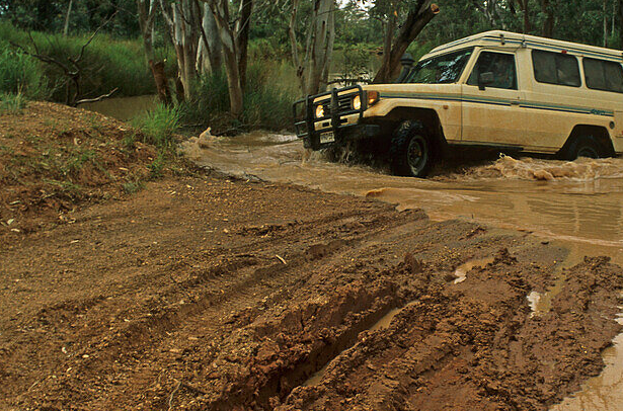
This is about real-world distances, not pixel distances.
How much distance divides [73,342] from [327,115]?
660 centimetres

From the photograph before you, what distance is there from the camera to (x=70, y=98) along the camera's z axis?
17659 millimetres

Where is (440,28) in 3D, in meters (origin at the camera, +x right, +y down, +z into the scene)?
(5.96, -8.21, 32.35)

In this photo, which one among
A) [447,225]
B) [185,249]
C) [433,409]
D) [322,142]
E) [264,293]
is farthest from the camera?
[322,142]

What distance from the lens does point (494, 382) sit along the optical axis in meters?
2.96

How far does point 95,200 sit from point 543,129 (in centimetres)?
636

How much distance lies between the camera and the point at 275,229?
18.6 ft

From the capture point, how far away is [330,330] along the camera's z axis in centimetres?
342

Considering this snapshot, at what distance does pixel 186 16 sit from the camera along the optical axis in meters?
15.1

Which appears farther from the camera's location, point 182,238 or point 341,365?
point 182,238

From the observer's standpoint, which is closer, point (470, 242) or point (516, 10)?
point (470, 242)

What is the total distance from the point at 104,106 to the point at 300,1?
6.70m

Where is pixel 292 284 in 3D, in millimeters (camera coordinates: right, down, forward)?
(-104, 452, 4187)

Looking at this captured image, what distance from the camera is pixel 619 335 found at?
3602 millimetres

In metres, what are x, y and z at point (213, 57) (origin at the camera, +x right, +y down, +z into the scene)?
(-2.06, -3.15, 15.24)

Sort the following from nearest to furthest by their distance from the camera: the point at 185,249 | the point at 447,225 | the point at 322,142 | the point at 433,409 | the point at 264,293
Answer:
the point at 433,409, the point at 264,293, the point at 185,249, the point at 447,225, the point at 322,142

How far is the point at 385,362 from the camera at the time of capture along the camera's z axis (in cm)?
315

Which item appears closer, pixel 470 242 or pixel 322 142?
pixel 470 242

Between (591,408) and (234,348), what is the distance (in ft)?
4.91

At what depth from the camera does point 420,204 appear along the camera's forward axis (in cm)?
735

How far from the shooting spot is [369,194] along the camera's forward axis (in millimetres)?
7889

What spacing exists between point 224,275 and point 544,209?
4.20 metres

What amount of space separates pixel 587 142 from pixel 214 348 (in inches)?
347
